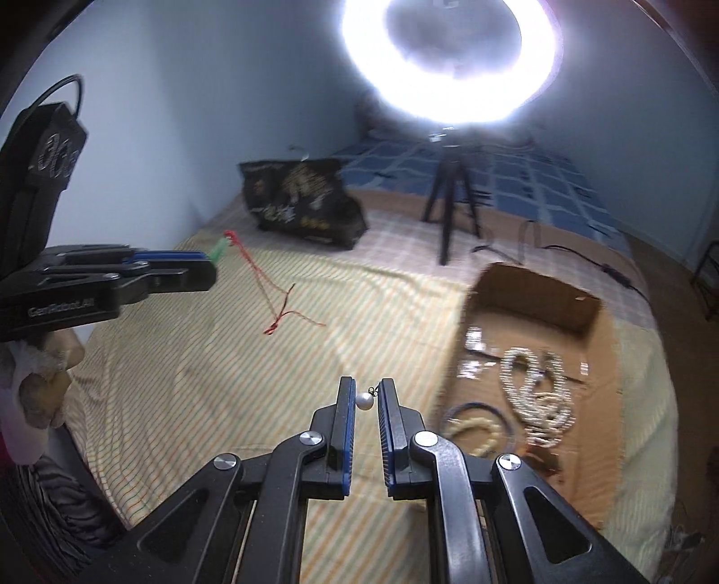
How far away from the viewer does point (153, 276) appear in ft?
0.358

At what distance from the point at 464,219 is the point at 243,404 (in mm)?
475

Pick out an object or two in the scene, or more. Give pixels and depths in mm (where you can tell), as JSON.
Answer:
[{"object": "tiny metal hook", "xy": [364, 400], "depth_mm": 118}, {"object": "open brown cardboard box", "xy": [535, 292], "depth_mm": 278}, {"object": "dark ring", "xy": [477, 427]}]

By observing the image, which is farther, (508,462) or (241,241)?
(241,241)

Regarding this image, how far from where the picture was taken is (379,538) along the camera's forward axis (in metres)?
0.169

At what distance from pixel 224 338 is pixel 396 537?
0.299 meters

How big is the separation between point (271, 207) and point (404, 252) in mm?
249

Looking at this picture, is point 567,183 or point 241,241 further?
point 567,183

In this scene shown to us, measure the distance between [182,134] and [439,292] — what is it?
2.014 ft

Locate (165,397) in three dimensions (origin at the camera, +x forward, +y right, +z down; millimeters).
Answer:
(271, -245, 106)

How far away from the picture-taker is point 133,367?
30.1cm

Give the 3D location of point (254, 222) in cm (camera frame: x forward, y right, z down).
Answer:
(53.7, -22.8, -19.1)

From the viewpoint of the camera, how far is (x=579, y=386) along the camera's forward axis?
227 mm

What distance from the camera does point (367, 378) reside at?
10.76 inches

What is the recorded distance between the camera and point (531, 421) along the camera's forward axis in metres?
0.211

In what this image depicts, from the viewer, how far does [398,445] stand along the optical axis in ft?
0.250

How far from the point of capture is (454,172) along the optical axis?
33.8cm

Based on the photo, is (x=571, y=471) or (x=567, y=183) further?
(x=567, y=183)
